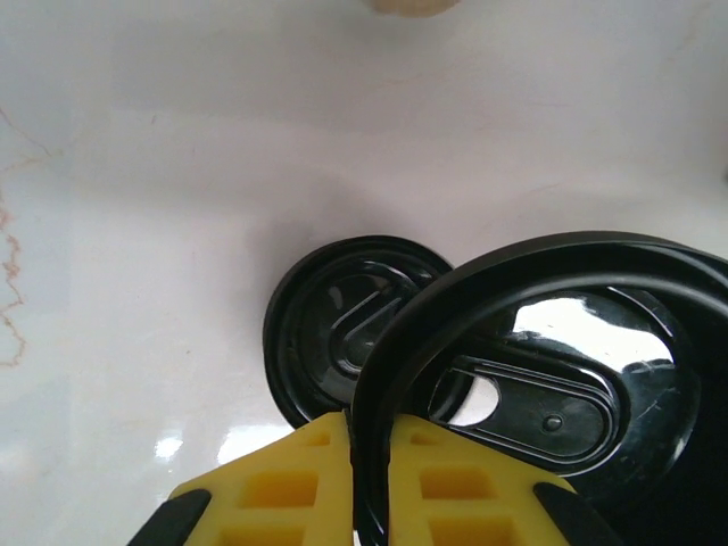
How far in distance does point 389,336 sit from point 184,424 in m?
0.182

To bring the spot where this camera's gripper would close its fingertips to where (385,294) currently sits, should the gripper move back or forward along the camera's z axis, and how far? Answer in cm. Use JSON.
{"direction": "forward", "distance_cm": 9.8}

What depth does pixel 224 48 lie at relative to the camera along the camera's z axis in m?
0.214

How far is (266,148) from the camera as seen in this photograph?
0.722 feet

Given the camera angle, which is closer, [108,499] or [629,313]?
[629,313]

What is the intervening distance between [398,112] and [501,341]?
0.524 ft

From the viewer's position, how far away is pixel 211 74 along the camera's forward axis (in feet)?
0.699

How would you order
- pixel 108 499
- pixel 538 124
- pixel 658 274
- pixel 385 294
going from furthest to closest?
pixel 538 124
pixel 108 499
pixel 385 294
pixel 658 274

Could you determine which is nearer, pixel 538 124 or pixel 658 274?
pixel 658 274

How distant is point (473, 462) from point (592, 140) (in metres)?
0.237

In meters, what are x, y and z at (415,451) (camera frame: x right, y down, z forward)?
(0.009, 0.030, 0.074)

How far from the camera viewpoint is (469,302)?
7.4 centimetres

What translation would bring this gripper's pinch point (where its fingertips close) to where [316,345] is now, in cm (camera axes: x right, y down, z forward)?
(-2.1, -0.5, 9.2)

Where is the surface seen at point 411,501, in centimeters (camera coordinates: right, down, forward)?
(0.6, 3.1, 6.0)

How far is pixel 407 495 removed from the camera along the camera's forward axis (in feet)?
0.203

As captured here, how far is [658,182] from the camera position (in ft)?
0.857

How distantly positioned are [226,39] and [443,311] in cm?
19.9

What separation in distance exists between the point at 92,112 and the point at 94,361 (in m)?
0.117

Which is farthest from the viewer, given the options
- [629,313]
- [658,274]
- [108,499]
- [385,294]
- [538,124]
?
[538,124]

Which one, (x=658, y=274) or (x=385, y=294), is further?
(x=385, y=294)

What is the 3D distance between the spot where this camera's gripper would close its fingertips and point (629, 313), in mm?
62

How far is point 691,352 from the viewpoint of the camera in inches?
3.72

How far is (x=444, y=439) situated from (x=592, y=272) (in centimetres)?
3.8

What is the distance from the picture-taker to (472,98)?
237 mm

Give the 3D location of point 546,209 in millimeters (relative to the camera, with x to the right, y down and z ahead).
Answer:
(102, -35, 249)

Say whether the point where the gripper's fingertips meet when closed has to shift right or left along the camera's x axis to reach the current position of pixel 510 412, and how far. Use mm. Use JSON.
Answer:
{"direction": "right", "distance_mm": 35}

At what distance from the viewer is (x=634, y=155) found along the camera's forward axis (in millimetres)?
257
